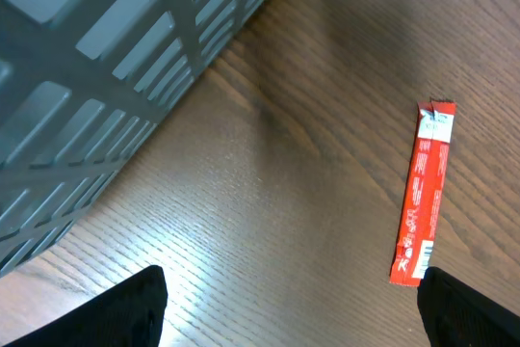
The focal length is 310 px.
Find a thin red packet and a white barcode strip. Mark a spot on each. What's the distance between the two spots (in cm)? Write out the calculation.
Thin red packet: pixel (436, 111), depth ≈ 26.3 cm
White barcode strip: pixel (428, 244), depth ≈ 25.9 cm
Gap across the image ≈ 11.2 cm
Depth gap = 26.3 - 25.9 = 0.4 cm
Distance = √(gap across the image² + depth gap²) = √(11.2² + 0.4²) = 11.2 cm
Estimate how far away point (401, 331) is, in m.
0.266
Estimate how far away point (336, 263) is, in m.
0.258
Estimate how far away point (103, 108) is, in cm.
11.7
